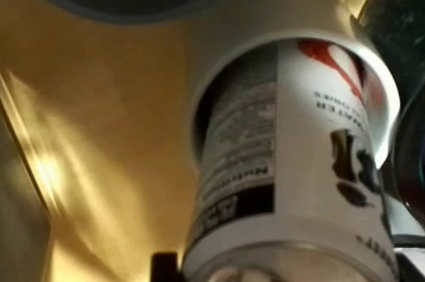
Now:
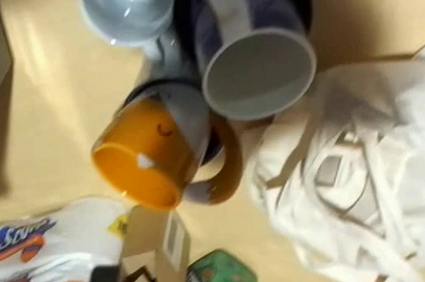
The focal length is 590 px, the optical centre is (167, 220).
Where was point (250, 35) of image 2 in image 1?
out of view
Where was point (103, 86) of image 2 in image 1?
hidden
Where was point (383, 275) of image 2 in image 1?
out of view
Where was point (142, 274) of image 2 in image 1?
out of view
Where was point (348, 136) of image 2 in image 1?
out of view
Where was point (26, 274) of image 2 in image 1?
out of view
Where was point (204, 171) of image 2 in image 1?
out of view
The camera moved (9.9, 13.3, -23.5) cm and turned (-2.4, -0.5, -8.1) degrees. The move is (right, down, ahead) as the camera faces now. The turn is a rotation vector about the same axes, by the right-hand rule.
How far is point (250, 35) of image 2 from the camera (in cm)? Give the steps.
Match in image 1: out of view, so can't triangulate
Depth ≈ 37.7 cm
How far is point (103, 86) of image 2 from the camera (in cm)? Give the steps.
Match in image 1: hidden, so can't triangulate
Depth ≈ 59.8 cm
